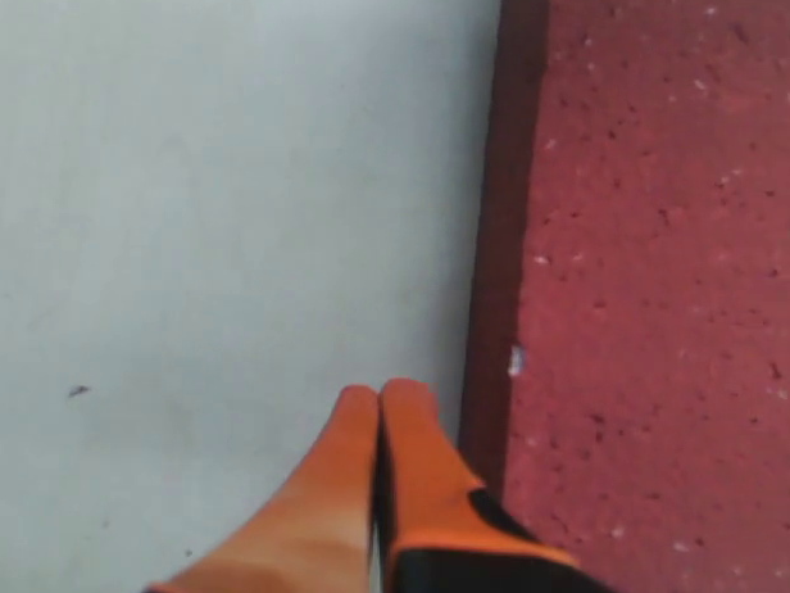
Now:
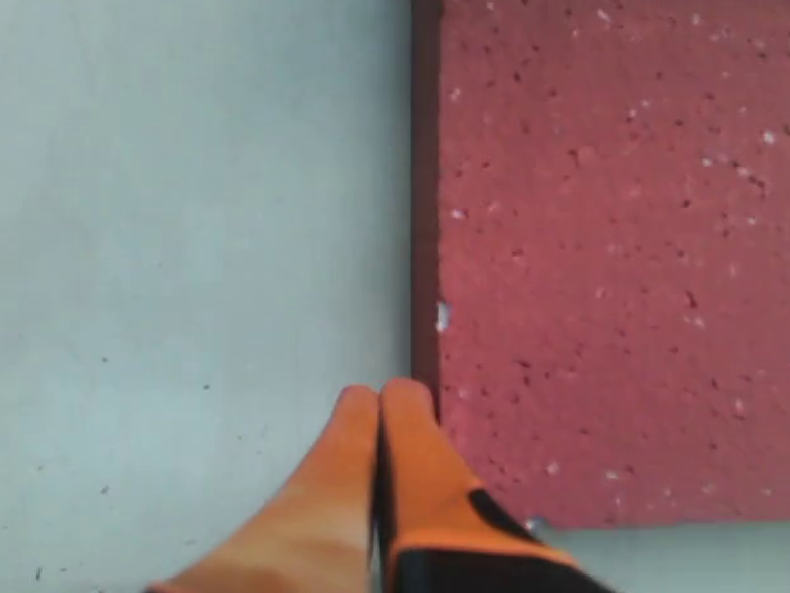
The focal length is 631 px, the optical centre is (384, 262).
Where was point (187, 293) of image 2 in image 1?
hidden
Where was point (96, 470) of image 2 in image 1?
out of view
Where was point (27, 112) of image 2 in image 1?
[149, 292]
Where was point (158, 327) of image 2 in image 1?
hidden
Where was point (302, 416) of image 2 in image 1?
out of view
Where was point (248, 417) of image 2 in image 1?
out of view
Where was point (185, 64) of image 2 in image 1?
[305, 252]
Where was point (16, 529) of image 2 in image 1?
out of view
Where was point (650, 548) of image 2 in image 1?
out of view
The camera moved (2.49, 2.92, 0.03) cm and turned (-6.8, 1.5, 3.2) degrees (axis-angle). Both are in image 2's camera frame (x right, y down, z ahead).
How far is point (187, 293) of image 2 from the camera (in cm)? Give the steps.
Same point in image 1: hidden, so can't triangulate
Depth ≈ 16.1 cm
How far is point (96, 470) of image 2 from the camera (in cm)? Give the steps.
Same point in image 1: out of view, so can't triangulate
Depth ≈ 16.0 cm
